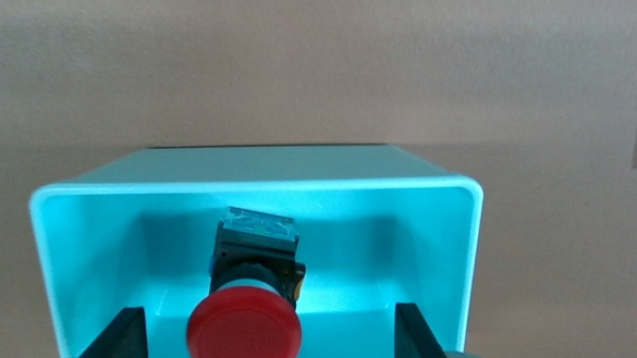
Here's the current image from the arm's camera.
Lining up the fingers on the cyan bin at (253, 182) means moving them 0.4 centimetres left and 5.7 centimetres up.
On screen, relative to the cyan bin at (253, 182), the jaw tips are lower.
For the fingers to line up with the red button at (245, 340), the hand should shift 0.7 centimetres left.
